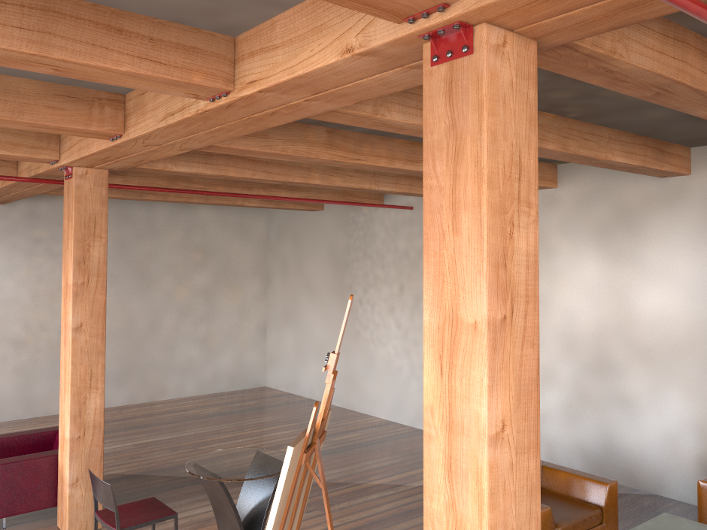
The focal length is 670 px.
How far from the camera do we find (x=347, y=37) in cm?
255

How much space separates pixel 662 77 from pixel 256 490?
3598 millimetres

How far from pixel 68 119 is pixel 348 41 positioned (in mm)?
2384

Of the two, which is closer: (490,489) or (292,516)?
(490,489)

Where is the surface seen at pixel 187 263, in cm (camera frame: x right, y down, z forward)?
(-281, -3, 1126)

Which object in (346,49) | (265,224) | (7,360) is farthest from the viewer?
(265,224)

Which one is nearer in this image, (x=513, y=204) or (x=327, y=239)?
(x=513, y=204)

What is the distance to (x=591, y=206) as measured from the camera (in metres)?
7.19

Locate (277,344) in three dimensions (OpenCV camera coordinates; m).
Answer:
(-1.37, 1.42, 11.99)

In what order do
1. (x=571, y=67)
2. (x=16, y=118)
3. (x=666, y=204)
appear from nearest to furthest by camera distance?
(x=571, y=67)
(x=16, y=118)
(x=666, y=204)

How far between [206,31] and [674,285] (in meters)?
5.28

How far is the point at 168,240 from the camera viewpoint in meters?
11.1

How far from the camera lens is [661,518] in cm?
458

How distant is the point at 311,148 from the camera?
5.33 m

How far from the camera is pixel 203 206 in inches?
450

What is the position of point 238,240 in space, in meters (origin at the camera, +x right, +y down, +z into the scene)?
(-2.06, -0.43, 11.88)

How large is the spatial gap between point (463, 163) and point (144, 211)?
9.34m

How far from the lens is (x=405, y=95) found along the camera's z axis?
3.97 meters

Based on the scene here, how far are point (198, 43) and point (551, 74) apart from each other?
2.04 meters

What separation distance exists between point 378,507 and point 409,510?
0.29 m

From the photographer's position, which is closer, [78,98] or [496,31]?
[496,31]

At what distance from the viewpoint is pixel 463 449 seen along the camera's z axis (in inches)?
88.9

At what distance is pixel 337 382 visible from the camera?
1064cm
